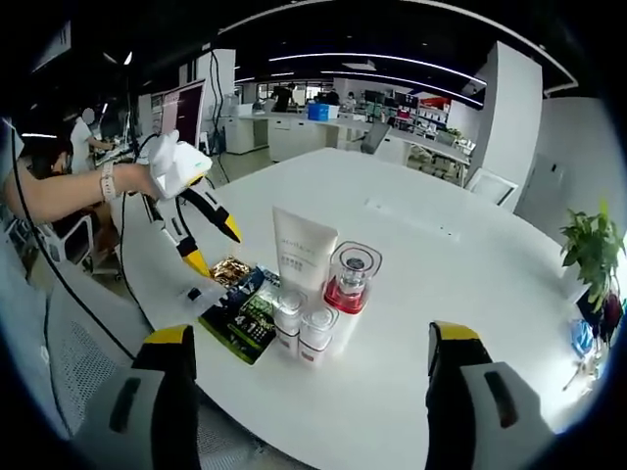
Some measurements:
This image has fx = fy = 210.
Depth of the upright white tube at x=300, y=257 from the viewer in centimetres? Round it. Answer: Roughly 17 cm.
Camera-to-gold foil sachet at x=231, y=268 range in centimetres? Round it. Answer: Roughly 36 cm.
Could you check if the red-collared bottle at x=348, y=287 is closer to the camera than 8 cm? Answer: No.
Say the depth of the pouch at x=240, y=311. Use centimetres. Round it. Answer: Roughly 28 cm.
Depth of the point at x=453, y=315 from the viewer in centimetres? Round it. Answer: Roughly 28 cm.
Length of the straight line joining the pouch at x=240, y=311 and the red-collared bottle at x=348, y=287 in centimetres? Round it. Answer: Roughly 20 cm.
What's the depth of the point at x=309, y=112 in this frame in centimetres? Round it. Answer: Roughly 255 cm.
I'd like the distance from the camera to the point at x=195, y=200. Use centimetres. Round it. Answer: Roughly 28 cm.
